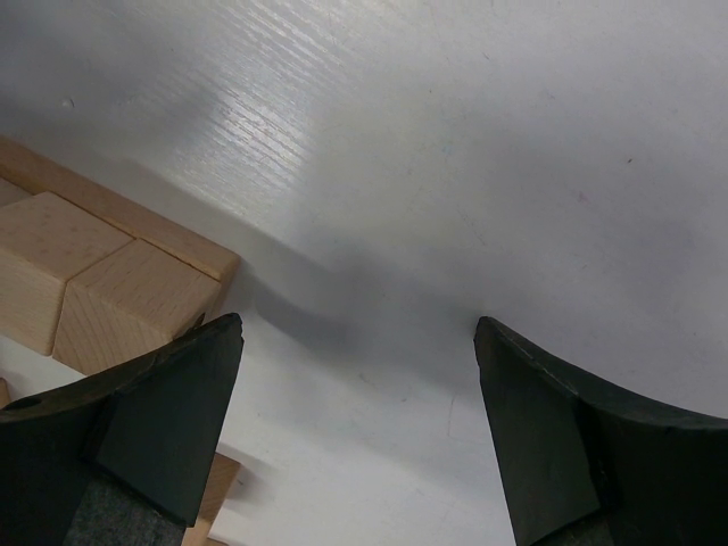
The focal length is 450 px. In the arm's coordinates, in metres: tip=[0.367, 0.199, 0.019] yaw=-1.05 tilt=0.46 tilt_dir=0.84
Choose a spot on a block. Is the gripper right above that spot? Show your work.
Block: at (140, 298)
Where the gripper would land: (360, 317)
Error right in the image: about -0.052 m
Error up in the image: about 0.023 m
Image right, in the arm's axes = (cos(yaw), sin(yaw)) = (cos(-1.05), sin(-1.05)) = (0.498, -0.867)
Image up, in the arm's axes = (-sin(yaw), cos(yaw)) = (0.867, 0.498)
Move = error right * image right + error up * image up = -0.052 * (0.498, -0.867) + 0.023 * (0.867, 0.498) = (-0.006, 0.057) m
Goal = tip + move = (0.367, 0.199) + (-0.006, 0.057) = (0.361, 0.256) m
Distance to move = sqrt((-0.006)^2 + 0.057^2) = 0.057 m
Lined up (within 0.02 m)? 0.057 >= 0.02, so no
